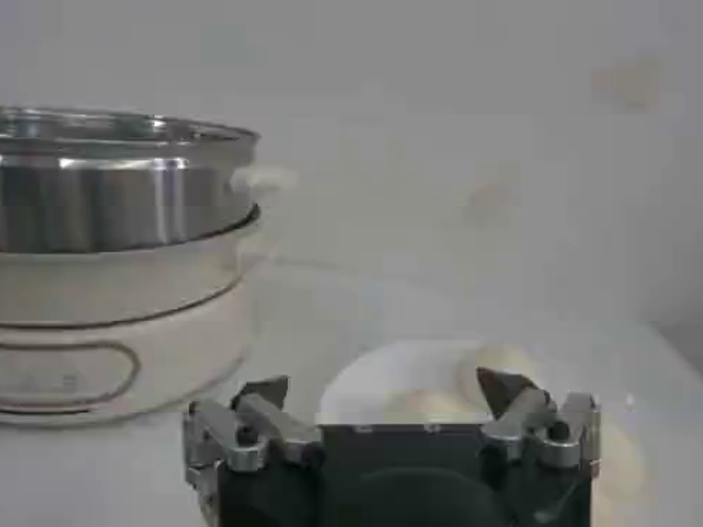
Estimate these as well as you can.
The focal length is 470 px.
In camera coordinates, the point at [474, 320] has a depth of 63.3 centimetres.
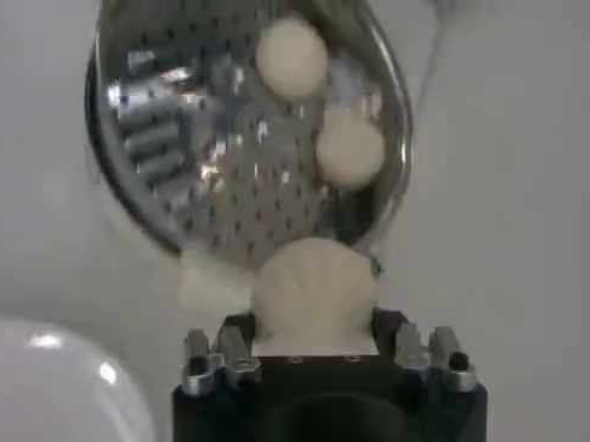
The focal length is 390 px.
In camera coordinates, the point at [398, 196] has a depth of 37.7 centimetres.
